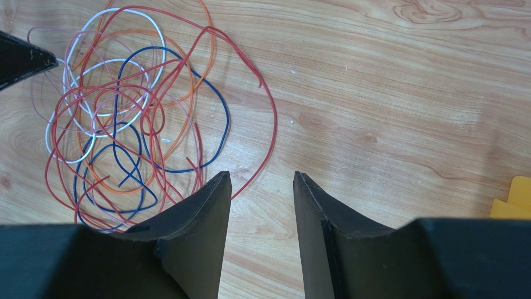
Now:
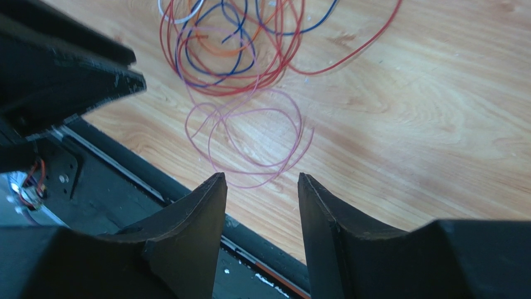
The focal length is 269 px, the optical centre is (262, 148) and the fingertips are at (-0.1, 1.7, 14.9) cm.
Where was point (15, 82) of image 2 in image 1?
out of view
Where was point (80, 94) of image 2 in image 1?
out of view
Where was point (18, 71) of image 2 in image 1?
out of view
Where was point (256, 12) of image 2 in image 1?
[150, 152]
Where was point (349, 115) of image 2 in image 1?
[260, 243]
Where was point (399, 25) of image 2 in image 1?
[286, 157]
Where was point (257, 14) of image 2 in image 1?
[151, 153]
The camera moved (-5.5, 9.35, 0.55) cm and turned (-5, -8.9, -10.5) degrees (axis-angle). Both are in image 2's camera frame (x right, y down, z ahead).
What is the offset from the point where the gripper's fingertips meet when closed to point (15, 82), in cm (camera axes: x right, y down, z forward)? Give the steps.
In image 1: out of view, so can't triangulate
Depth ≈ 14.6 cm
Right of the camera ≈ -13.6 cm
Down from the camera ≈ -3.7 cm
From the fingertips = (right, down, depth) - fingertips = (-13.6, -3.7, 14.6) - (-0.1, 1.7, 14.9) = (-13.5, -5.4, -0.3) cm
Would closing now pinch that exact spot? no
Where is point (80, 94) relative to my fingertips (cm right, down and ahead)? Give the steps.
In image 1: out of view, so can't triangulate
Depth ≈ 17.1 cm
Right of the camera = (x - centre x) × depth / focal length = (80 - 262) × 17.1 / 269 = -11.6 cm
Down from the camera = (y - centre y) × depth / focal length = (94 - 148) × 17.1 / 269 = -3.4 cm
From the fingertips = (right, down, depth) - fingertips = (-11.6, -3.4, 17.1) - (-0.1, 1.7, 14.9) = (-11.5, -5.1, 2.2) cm
Would closing now pinch that exact spot? no
